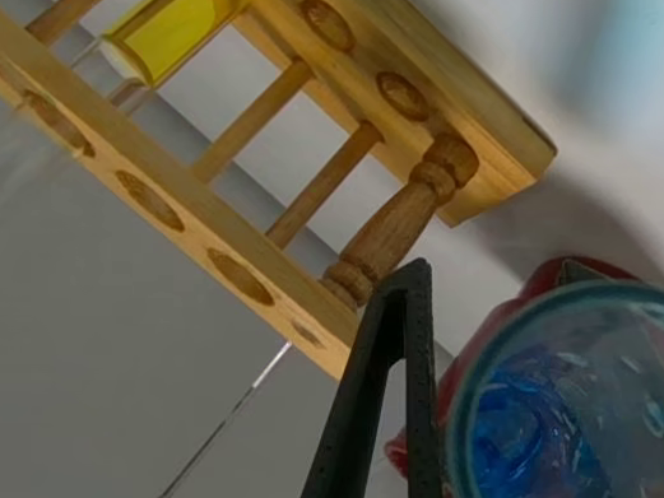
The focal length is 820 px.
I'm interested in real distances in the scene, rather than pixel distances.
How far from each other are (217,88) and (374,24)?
160 millimetres

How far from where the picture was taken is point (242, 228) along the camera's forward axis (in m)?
0.21

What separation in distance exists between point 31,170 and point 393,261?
248 millimetres

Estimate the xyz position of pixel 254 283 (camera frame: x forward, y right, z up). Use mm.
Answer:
(234, -21, -10)

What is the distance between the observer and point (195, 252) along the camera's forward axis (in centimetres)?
23.1

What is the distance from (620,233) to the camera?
25.0cm

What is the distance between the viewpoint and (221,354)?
42.6cm

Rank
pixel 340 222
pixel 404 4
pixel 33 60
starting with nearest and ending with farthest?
pixel 33 60 < pixel 404 4 < pixel 340 222

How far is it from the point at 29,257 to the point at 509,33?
0.905ft

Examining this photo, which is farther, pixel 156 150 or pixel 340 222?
pixel 340 222

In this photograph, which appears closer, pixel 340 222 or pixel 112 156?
pixel 112 156

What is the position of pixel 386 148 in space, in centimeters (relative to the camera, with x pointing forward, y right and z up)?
(27.9, 1.9, 3.3)

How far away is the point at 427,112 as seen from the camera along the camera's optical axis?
24.7 centimetres

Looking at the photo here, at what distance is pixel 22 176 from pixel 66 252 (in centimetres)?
4.1

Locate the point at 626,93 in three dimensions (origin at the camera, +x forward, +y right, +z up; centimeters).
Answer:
(20.3, 7.4, 3.9)

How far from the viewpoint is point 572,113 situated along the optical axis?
0.22 metres

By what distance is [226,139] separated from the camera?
0.26 metres

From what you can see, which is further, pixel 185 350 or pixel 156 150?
pixel 185 350

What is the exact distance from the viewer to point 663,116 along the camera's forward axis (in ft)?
0.65

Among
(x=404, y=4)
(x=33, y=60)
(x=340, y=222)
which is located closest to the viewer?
(x=33, y=60)

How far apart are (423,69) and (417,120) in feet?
0.08

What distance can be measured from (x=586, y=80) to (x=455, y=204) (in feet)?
0.24

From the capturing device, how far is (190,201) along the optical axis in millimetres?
209
